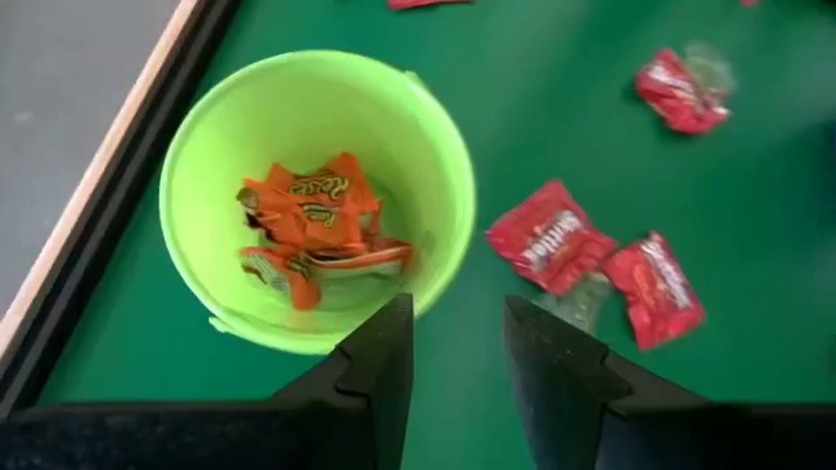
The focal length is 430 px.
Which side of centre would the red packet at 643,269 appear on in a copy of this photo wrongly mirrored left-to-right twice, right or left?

right

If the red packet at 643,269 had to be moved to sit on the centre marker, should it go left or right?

left

